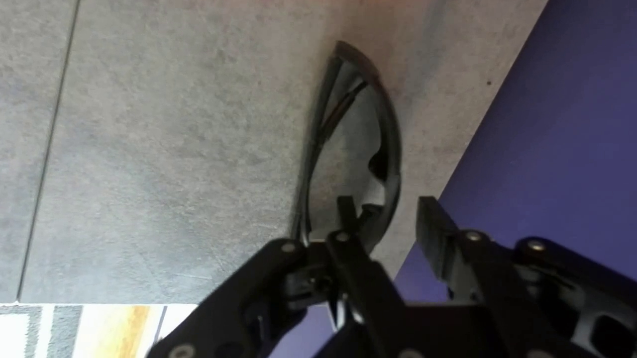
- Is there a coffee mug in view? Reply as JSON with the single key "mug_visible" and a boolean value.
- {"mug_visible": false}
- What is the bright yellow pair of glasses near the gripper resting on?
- The glasses are dark rather than bright yellow, and they rest on a grey surface.
- What's the camera depth reading for the point at (174, 149)?
- 16.5 centimeters
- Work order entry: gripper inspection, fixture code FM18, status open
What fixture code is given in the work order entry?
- FM18
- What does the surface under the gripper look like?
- It is a mottled grey, tile-like surface with a thin seam line running across its left side.
